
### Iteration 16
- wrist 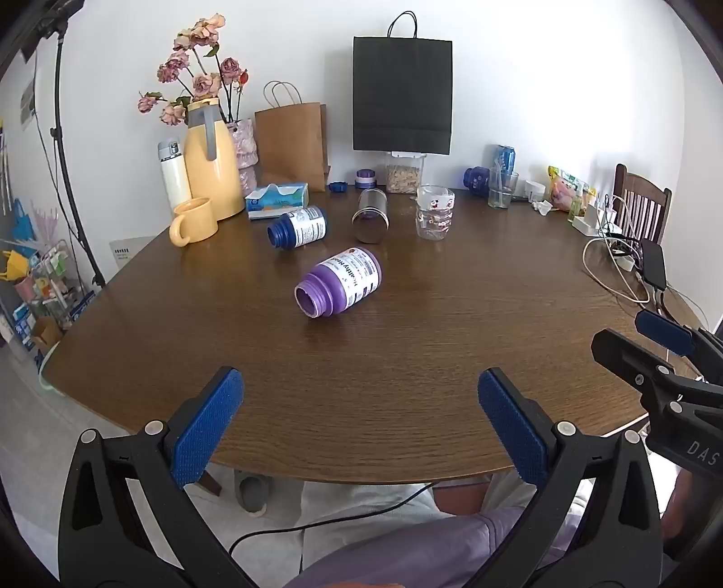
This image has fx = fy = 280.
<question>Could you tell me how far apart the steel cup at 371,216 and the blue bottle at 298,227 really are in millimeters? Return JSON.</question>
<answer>{"result_mm": 123}</answer>
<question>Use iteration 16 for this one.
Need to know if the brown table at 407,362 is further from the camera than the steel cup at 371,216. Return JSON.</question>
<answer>{"result": false}</answer>
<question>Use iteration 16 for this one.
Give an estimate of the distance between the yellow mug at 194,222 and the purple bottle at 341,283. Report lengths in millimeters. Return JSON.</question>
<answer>{"result_mm": 399}</answer>

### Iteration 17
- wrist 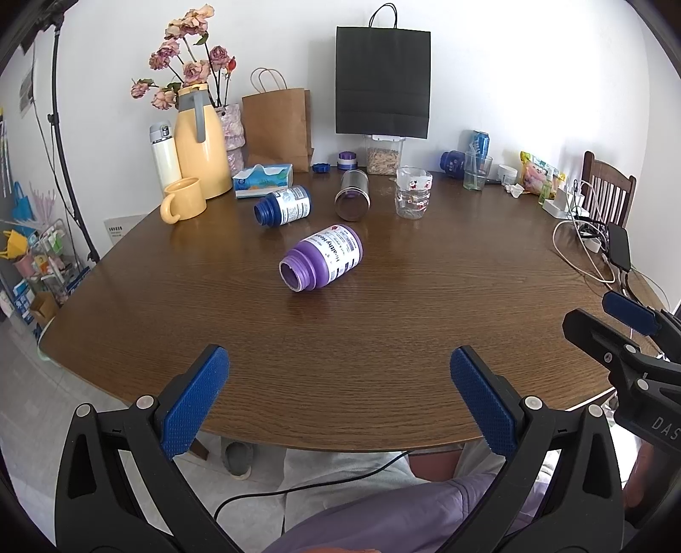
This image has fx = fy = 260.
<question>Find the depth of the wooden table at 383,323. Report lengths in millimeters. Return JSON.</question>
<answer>{"result_mm": 291}</answer>
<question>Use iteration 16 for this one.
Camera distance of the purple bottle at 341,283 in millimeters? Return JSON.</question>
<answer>{"result_mm": 307}</answer>
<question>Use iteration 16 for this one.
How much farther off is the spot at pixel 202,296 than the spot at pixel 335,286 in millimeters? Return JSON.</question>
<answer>{"result_mm": 68}</answer>
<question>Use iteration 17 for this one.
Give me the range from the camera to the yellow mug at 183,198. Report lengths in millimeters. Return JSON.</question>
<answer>{"result_mm": 484}</answer>
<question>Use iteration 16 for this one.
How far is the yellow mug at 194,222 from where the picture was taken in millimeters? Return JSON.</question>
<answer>{"result_mm": 497}</answer>
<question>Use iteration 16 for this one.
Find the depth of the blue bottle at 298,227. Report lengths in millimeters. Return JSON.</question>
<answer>{"result_mm": 443}</answer>
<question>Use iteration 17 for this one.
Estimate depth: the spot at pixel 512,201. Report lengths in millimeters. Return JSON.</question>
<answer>{"result_mm": 623}</answer>
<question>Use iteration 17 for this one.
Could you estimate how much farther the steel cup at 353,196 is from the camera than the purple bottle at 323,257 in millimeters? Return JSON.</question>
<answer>{"result_mm": 151}</answer>
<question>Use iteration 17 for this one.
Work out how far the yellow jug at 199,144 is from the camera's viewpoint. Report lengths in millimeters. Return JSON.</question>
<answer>{"result_mm": 508}</answer>
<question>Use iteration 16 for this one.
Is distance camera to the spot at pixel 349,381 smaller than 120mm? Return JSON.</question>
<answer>{"result": false}</answer>
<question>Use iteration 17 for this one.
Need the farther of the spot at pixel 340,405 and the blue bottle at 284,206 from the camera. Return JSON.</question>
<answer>{"result": "blue bottle at 284,206"}</answer>
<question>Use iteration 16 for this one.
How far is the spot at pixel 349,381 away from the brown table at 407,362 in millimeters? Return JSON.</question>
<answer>{"result_mm": 64}</answer>
